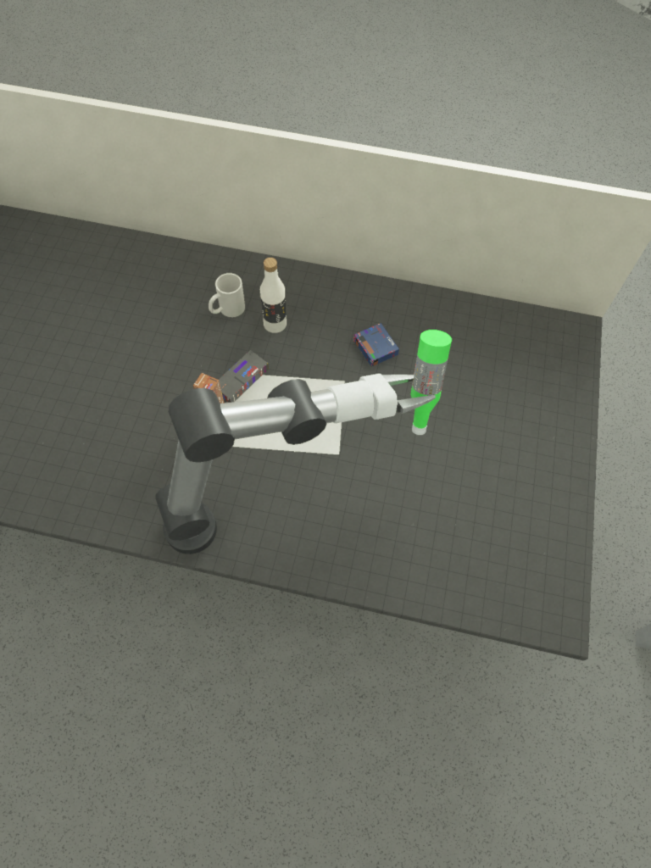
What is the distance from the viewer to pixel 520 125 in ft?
10.149

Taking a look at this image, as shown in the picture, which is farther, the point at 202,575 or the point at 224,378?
the point at 202,575

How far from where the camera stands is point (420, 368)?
1.320 m

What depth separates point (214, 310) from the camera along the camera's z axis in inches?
68.05

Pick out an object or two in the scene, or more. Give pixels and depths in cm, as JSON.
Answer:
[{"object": "bottle", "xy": [273, 298], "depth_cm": 162.6}, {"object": "mug", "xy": [229, 300], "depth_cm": 170.7}]

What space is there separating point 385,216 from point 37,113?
89.2 centimetres

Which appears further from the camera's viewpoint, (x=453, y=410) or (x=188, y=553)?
(x=453, y=410)

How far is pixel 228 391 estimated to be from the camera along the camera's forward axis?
1627 mm

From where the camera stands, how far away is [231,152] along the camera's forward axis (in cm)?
162.0

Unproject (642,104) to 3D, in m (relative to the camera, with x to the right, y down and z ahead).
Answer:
(1.499, -1.559, 3.177)

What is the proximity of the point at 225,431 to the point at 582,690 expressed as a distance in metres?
1.452

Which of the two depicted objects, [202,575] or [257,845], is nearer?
[257,845]

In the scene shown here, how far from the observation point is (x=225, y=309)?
174.4 cm

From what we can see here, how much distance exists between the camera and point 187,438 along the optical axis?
108.7cm

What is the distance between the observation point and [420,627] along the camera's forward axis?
202.1 centimetres

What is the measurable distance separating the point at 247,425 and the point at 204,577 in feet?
3.461

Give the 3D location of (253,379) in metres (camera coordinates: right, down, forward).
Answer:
(-0.179, -0.135, 1.654)

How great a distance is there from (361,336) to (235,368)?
331 millimetres
